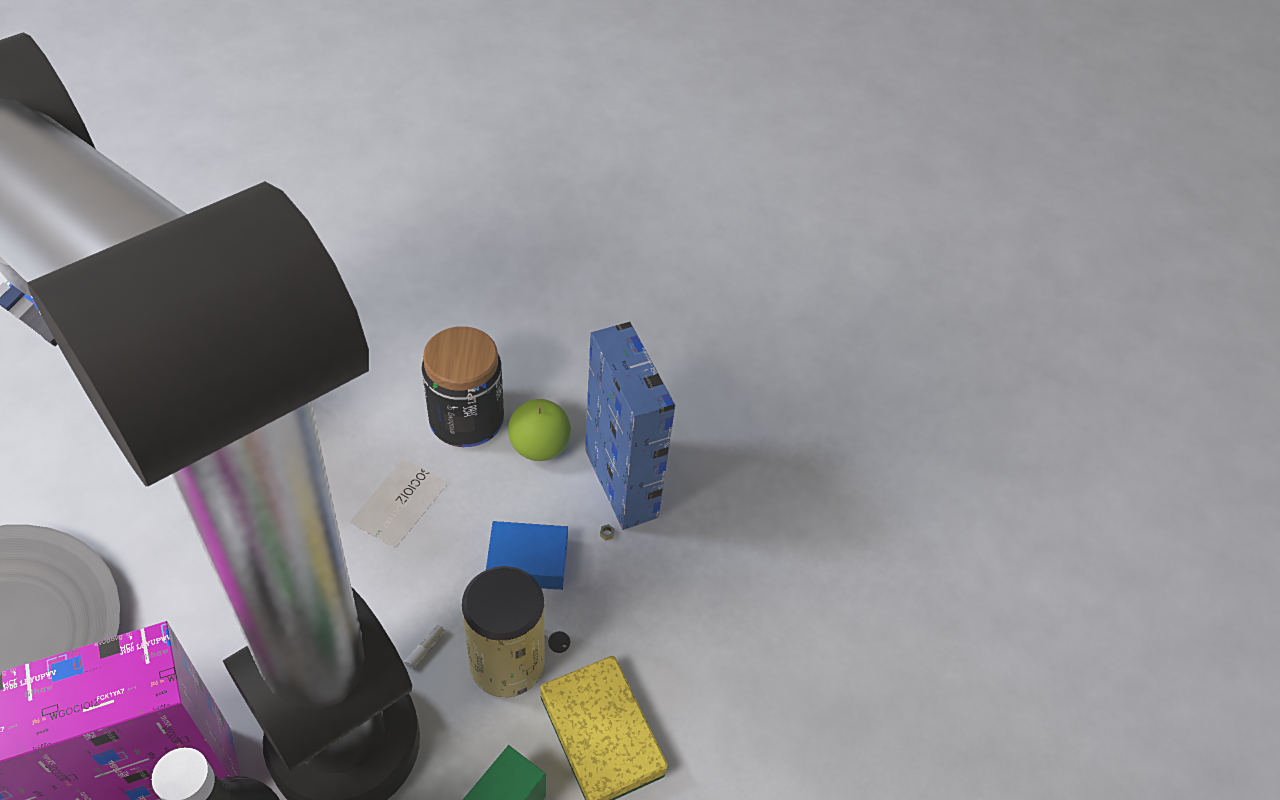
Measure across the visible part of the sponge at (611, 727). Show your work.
True span ≈ 7.2 cm
Opposite edges: (563, 748), (642, 714)
Apparent span = √((642 - 563)² + (748 - 714)²) = 86 px
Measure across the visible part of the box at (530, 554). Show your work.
True span ≈ 7.1 cm
Opposite edges: (488, 551), (565, 558)
Apparent span = √((565 - 488)² + (558 - 551)²) = 77 px
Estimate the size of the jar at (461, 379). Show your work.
True span ≈ 12.1 cm
Opposite edges: (459, 326), (465, 446)
Apparent span = √((465 - 459)² + (446 - 326)²) = 120 px
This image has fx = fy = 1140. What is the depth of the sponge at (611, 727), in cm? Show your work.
Depth = focal length · true span / apparent span = 1140 · 7.2 / 86 = 95.4 cm
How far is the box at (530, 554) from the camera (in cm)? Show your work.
Depth = focal length · true span / apparent span = 1140 · 7.1 / 77 = 105.1 cm
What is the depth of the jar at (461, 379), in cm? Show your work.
Depth = focal length · true span / apparent span = 1140 · 12.1 / 120 = 115.0 cm
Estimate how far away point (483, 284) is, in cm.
128.3
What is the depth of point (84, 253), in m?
0.487
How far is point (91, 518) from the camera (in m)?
1.073
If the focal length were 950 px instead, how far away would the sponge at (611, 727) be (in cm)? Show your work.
Depth = focal length · true span / apparent span = 950 · 7.2 / 86 = 79.5 cm
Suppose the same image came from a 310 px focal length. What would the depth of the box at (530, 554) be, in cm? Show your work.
Depth = focal length · true span / apparent span = 310 · 7.1 / 77 = 28.6 cm
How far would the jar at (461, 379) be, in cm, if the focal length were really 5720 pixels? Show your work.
Depth = focal length · true span / apparent span = 5720 · 12.1 / 120 = 576.8 cm
